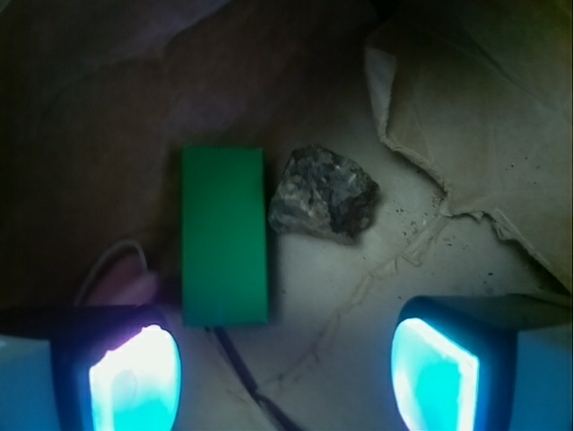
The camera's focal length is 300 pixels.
Input: Quick one: is the green block at column 225, row 235 under 0.057 m wide?
Output: yes
Input: From end to end, how long is the green block at column 225, row 235 in meters?
Output: 0.060 m
Input: Estimate the true distance between the green block at column 225, row 235 and the dark lumpy rock at column 323, row 192. In meters, please.
Output: 0.035 m
Input: Estimate how far from the lens the green block at column 225, row 235 is. In meters, please.
Output: 0.099 m
